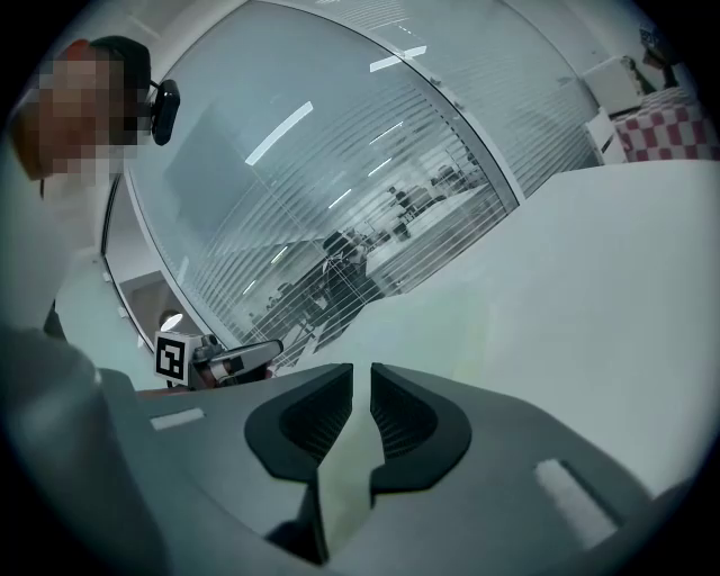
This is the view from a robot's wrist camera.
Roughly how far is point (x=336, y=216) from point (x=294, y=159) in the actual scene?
7.8 in or so.
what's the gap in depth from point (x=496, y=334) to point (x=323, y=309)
12.5 in more distance.
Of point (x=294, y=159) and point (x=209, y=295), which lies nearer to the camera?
Looks like point (x=294, y=159).
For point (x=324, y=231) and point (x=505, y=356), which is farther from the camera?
Probably point (x=324, y=231).
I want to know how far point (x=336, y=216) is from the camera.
It's 16.2 in away.
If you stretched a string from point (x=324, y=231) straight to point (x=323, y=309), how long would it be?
About 8.8 in apart.
